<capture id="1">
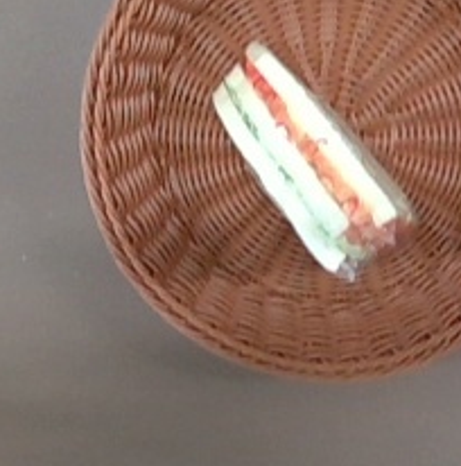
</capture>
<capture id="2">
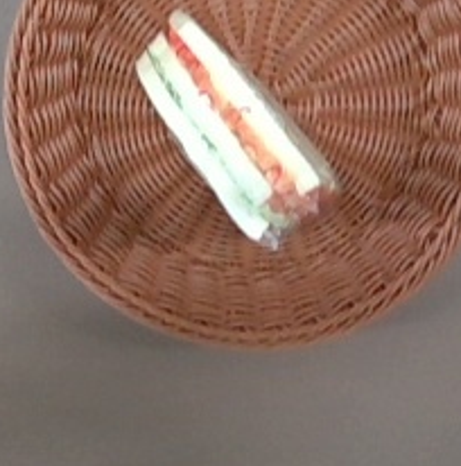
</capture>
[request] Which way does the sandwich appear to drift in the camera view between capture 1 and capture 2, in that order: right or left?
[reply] Left.
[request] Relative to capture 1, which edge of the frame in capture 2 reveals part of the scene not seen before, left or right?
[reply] Right.
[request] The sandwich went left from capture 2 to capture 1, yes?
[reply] No.
